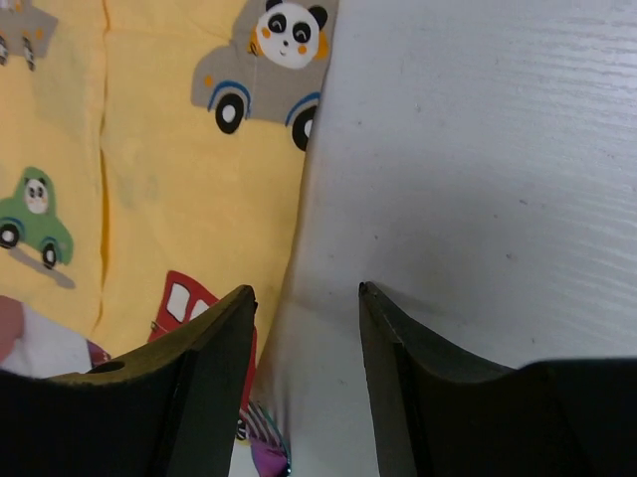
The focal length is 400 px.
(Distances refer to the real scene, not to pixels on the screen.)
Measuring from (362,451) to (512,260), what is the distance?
99 mm

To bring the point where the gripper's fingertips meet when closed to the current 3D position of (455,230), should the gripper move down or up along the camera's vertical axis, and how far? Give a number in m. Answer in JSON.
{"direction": "up", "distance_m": 0.023}

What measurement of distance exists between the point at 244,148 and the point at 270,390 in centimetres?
10.9

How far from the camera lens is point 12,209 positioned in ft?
0.89

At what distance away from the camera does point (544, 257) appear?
0.12 metres

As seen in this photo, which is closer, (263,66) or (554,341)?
(554,341)

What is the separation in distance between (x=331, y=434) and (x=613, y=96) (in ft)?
0.51

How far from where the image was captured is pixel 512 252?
0.391 feet

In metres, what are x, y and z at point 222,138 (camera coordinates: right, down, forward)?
(-0.042, -0.044, 0.169)

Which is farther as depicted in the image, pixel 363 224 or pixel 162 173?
pixel 162 173

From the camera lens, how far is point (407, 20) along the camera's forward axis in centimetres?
12.3

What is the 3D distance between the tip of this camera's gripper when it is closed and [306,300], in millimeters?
14

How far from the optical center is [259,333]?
176 mm

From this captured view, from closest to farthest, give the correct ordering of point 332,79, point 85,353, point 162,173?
1. point 332,79
2. point 162,173
3. point 85,353

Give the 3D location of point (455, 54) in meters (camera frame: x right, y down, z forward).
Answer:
(0.041, -0.056, 0.117)

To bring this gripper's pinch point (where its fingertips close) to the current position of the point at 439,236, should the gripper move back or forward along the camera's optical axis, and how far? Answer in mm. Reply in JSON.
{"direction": "back", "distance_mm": 19}

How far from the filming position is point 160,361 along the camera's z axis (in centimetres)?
7.7

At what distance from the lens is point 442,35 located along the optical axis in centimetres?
11.8

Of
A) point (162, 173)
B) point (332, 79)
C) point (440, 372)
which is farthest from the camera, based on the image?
point (162, 173)

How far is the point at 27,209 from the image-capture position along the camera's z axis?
0.874ft

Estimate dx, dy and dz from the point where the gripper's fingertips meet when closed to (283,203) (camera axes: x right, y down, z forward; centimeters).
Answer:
(-1.0, -3.5, 0.9)

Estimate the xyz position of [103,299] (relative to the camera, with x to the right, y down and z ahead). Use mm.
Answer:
(-134, 36, 240)

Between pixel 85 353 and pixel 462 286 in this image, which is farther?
pixel 85 353

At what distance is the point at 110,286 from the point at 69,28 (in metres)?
0.14

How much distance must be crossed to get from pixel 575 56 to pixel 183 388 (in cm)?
12.3

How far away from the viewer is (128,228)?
21.4cm

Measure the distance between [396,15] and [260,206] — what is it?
86 mm
